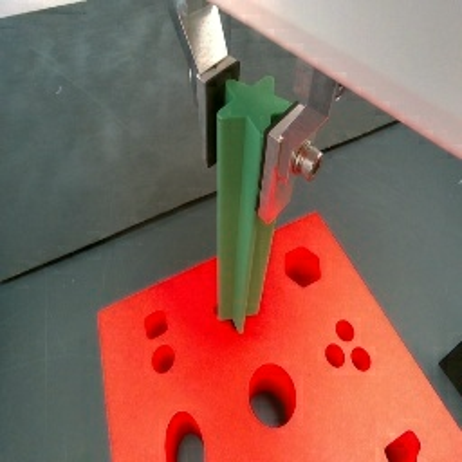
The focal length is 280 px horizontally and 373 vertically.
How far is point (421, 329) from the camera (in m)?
0.284
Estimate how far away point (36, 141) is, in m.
0.319
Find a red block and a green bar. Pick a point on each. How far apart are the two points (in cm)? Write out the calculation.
Red block: pixel (347, 387), depth ~ 21.1 cm
Green bar: pixel (244, 240), depth ~ 16.6 cm
Difference across the image ~ 11.6 cm
Depth difference = 21.1 - 16.6 = 4.5 cm
Total distance = sqrt(difference across the image**2 + depth difference**2) = sqrt(11.6**2 + 4.5**2) = 12.4 cm
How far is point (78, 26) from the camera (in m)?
0.321
